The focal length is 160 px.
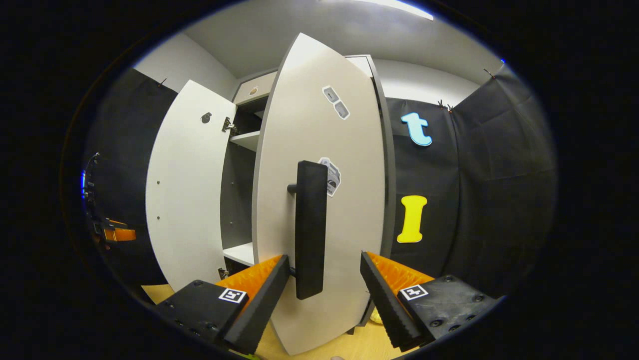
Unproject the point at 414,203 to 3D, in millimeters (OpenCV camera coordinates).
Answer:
(545, 131, 807)

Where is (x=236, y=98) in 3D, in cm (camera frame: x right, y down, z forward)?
(-32.4, -37.4, 47.1)

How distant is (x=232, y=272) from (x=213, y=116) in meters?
0.632

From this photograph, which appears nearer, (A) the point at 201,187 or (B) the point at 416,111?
(A) the point at 201,187

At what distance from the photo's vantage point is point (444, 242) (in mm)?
713

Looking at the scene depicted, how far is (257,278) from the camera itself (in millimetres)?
91

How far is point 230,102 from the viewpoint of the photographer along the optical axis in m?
0.440

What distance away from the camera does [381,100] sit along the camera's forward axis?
311mm

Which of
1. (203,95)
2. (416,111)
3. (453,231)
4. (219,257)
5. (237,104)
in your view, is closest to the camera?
(203,95)

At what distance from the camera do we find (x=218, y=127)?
1.354ft

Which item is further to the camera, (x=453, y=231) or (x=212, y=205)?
(x=453, y=231)

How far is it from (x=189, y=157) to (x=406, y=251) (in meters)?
1.136

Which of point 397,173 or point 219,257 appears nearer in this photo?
point 219,257

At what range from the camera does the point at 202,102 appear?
1.081 feet

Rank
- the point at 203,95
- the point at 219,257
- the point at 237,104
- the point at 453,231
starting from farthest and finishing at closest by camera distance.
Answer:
the point at 453,231 → the point at 237,104 → the point at 219,257 → the point at 203,95

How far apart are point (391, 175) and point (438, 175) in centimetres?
75.8

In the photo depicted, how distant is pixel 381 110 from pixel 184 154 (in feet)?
1.703

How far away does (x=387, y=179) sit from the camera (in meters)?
0.289

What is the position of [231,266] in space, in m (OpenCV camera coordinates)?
(-0.335, 0.351, 0.458)

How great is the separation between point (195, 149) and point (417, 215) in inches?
42.50

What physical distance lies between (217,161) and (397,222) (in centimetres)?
93.3

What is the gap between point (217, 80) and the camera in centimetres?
130.1

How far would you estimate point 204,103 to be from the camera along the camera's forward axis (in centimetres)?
33.8
